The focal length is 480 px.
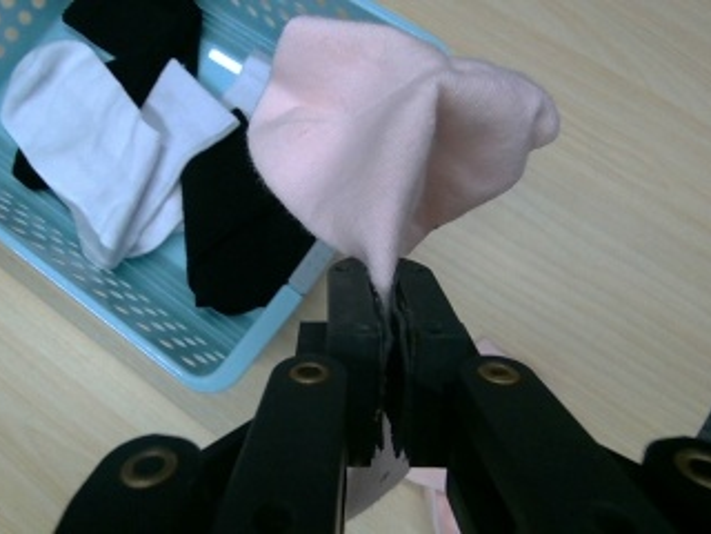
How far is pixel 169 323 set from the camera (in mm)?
274

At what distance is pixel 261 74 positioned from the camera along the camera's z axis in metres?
0.32

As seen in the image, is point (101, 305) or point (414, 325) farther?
point (101, 305)

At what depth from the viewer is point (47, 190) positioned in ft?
1.05

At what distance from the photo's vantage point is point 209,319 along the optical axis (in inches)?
11.99

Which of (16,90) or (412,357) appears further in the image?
(16,90)

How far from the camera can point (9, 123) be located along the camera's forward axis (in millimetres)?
322

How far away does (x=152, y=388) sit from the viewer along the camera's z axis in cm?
30.0

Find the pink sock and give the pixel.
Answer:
(396, 143)

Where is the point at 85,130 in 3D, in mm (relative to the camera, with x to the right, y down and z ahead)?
(-180, -91, 311)

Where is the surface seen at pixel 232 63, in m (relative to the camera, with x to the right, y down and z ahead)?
(-0.086, -0.142, 0.333)

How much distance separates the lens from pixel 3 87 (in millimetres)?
333

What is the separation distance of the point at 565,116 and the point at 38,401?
0.39m

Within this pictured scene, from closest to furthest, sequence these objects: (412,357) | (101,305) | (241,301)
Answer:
(412,357) < (101,305) < (241,301)

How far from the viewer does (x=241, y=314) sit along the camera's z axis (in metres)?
0.30

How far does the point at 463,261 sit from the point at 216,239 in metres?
0.15

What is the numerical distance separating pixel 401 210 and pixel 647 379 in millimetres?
271

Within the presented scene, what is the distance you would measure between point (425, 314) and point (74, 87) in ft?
1.13
